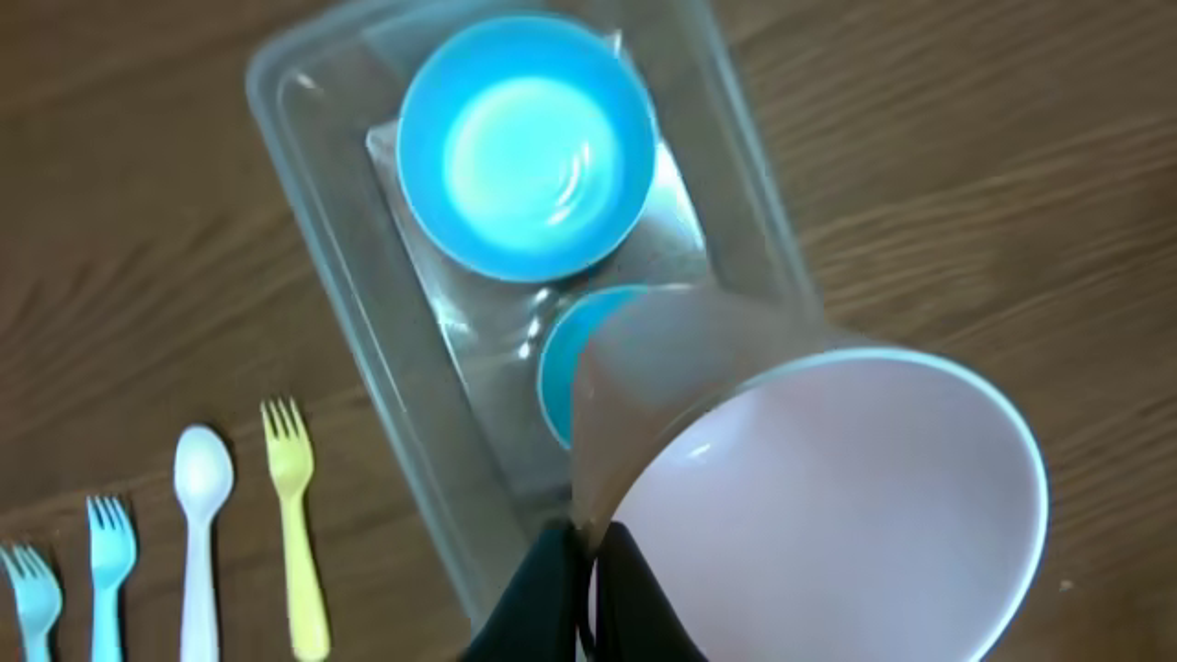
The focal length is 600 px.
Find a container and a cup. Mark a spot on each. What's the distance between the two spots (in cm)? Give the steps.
Container: at (444, 328), depth ≈ 34.5 cm
Cup: at (525, 129), depth ≈ 32.3 cm
Gap in the image plane ≈ 11.8 cm
Depth gap = 34.5 - 32.3 = 2.2 cm
Straight-line distance = √(gap in the image plane² + depth gap²) = √(11.8² + 2.2²) = 12.0 cm
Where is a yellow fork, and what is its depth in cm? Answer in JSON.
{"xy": [287, 440], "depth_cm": 34.3}
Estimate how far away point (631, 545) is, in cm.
8.2
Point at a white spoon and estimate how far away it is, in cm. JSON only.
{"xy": [203, 456], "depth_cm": 33.9}
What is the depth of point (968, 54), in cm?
33.6
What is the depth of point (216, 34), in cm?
32.9
